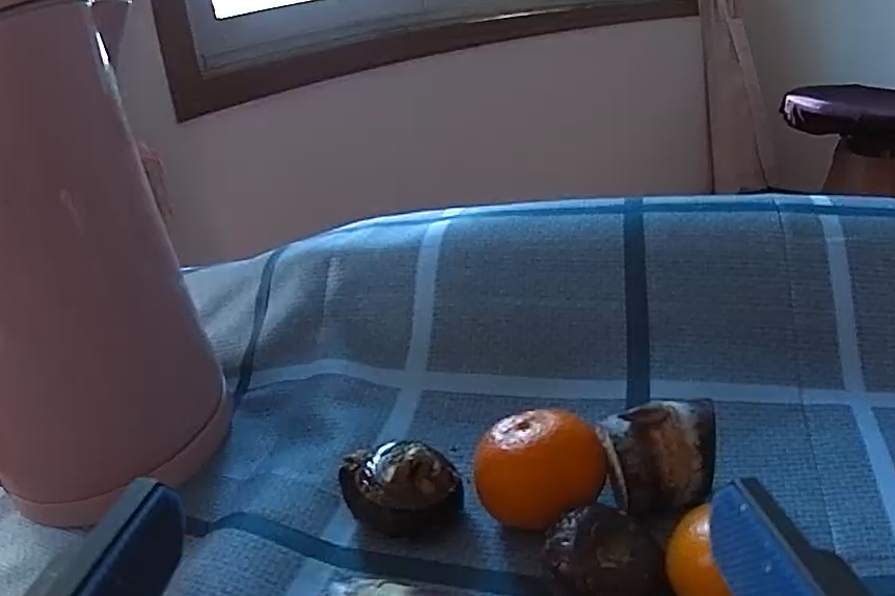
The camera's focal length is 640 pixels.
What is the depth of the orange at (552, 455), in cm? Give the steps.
Actual size ≈ 4.5 cm
Endpoints: (480, 500), (594, 431)
Size in pixels = √((594 - 480)² + (500 - 431)²) = 133 px
Depth = focal length · actual size / size in pixels = 640 · 4.5 / 133 = 21.7 cm
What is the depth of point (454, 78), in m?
1.33
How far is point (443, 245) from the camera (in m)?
0.33
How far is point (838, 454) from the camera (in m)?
0.21
